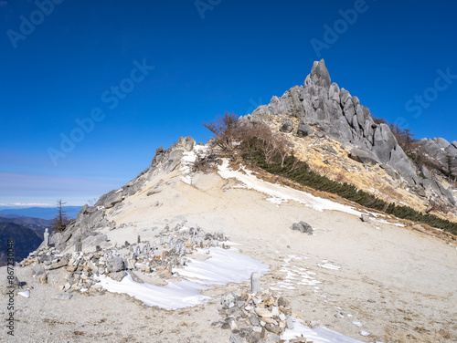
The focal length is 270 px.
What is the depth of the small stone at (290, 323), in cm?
552.0
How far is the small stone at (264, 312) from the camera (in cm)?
564.8
